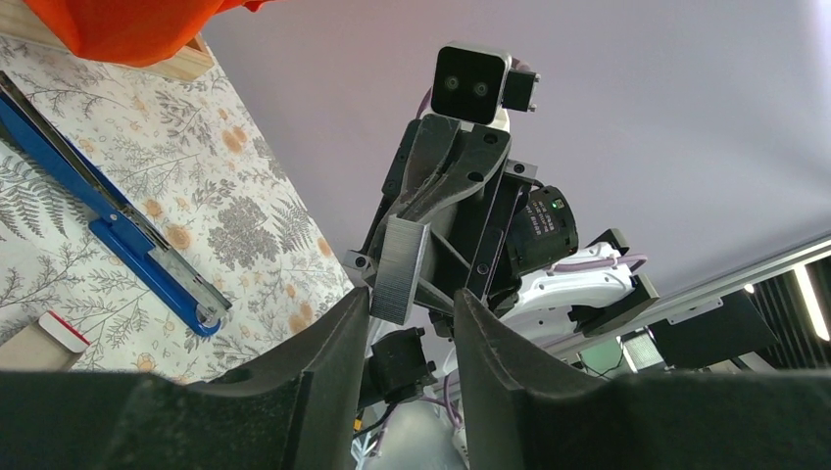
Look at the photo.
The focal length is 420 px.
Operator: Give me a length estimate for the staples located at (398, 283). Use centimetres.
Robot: around 3.5 centimetres
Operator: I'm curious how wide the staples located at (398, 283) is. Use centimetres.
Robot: Roughly 1.4 centimetres.
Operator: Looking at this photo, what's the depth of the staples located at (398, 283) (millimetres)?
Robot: It's 143 millimetres away.
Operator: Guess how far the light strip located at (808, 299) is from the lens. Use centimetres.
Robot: Around 164.5 centimetres.
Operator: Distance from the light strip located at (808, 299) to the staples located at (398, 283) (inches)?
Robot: approx 85.4 inches
